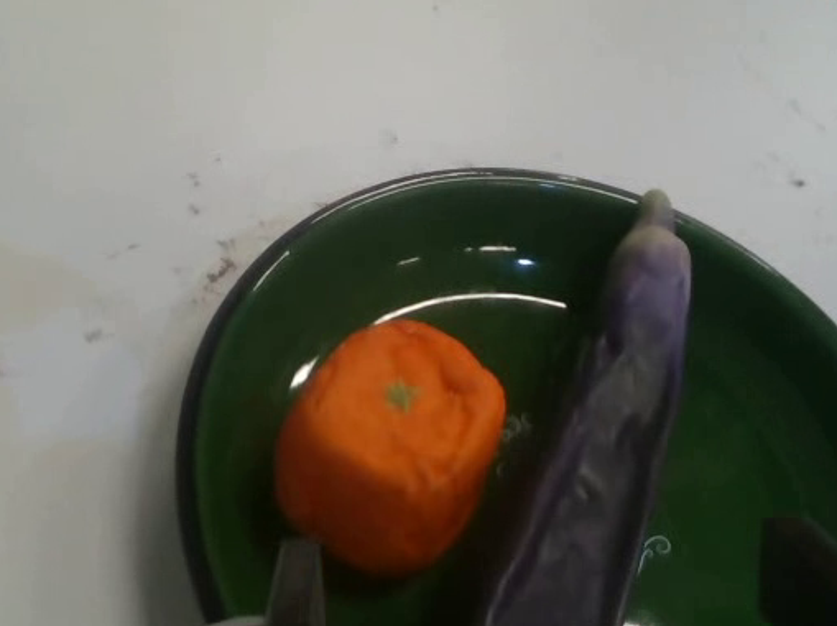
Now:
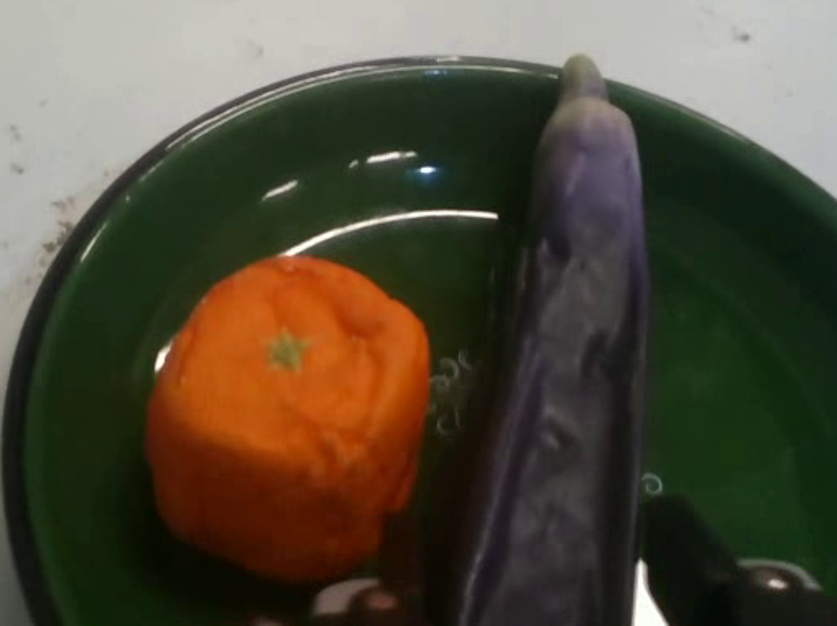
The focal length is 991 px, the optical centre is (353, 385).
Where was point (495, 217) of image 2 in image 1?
[564, 307]
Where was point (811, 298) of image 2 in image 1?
[815, 414]
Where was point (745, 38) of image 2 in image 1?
[800, 184]
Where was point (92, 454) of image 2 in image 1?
[236, 447]
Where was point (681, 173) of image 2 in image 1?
[725, 295]
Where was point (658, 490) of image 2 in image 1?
[667, 550]
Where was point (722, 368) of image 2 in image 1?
[733, 460]
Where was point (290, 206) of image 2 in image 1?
[407, 275]
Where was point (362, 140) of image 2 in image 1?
[470, 230]
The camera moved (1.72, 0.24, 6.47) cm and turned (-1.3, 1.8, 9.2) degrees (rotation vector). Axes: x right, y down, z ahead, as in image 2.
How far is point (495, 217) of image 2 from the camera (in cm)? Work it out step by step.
In image 1: (564, 307)
Lens distortion: small
With the camera's turn undone = (564, 307) rotated by (1.3, -1.8, -9.2) degrees = (515, 255)
Disparity in y = 255 - 217 = 38 px
Pixels from centre = 255 - 385 = -130 px
Depth = (focal length * move down - pixels from centre * move ahead) / disparity = (991 * 0.24 - (-130) * 6.47) / 38 = (237.84 - (-841.1)) / 38 = 1078.94 / 38 = 28.4 cm
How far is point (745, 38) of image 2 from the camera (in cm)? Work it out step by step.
In image 1: (800, 184)
Lens distortion: small
With the camera's turn undone = (800, 184) rotated by (1.3, -1.8, -9.2) degrees = (726, 97)
Disparity in y = 97 - 38 = 59 px
Pixels from centre = 97 - 385 = -288 px
Depth = (focal length * move down - pixels from centre * move ahead) / disparity = (991 * 0.24 - (-288) * 6.47) / 59 = (237.84 - (-1863.36)) / 59 = 2101.2 / 59 = 35.6 cm
